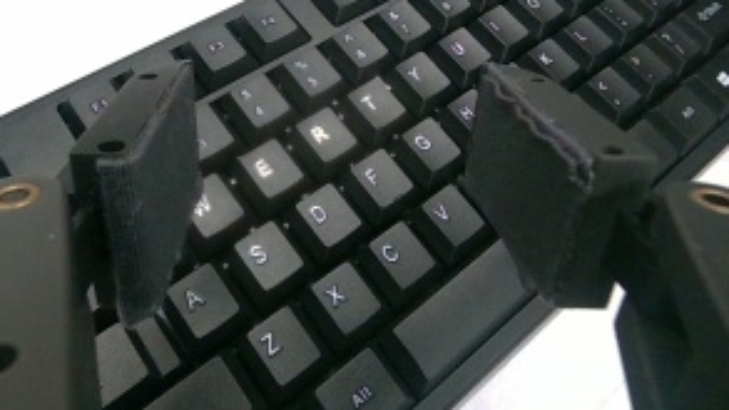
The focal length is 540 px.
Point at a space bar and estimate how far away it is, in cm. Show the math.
Position in the image: (436, 336)
Edges: (438, 293), (479, 341)
Span in pixels = sqrt((479 - 438)^2 + (341 - 293)^2) = 63 px
True span ≈ 1.5 cm
Depth = focal length * true span / span in pixels = 540 * 1.5 / 63 = 12.9 cm
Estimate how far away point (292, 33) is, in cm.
16.5
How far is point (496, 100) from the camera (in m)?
0.097
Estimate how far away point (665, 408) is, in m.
0.061
